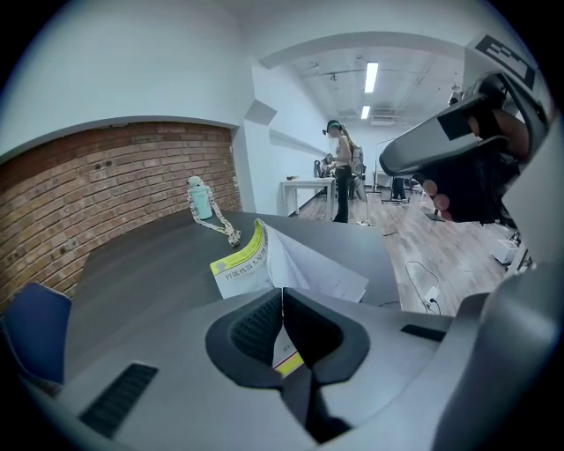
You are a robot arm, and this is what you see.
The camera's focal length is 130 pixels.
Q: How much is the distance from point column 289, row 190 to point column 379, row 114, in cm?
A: 527.8
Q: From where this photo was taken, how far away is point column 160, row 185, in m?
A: 0.770
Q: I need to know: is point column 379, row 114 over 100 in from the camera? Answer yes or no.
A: Yes
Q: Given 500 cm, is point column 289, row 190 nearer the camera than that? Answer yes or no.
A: Yes
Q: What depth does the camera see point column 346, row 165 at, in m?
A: 1.770
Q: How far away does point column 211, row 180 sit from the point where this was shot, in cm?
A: 116.6
